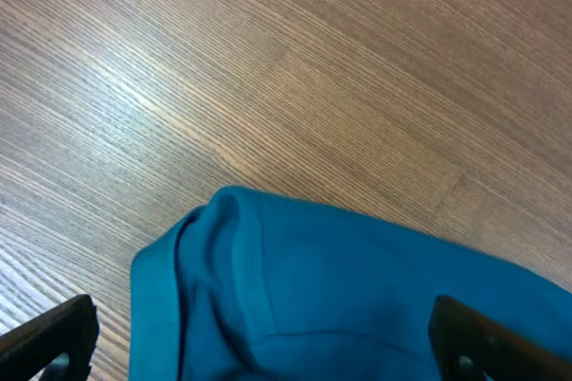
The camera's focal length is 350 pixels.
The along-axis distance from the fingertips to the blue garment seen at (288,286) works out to 11.6cm.
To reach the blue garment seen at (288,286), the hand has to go right.
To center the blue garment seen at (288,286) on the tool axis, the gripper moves 1.6cm to the right and 9.3cm down.
